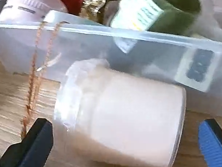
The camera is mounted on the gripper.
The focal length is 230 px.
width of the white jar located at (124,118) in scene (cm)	7.2
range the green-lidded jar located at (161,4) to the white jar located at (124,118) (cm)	6.3
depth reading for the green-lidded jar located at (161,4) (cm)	11.6
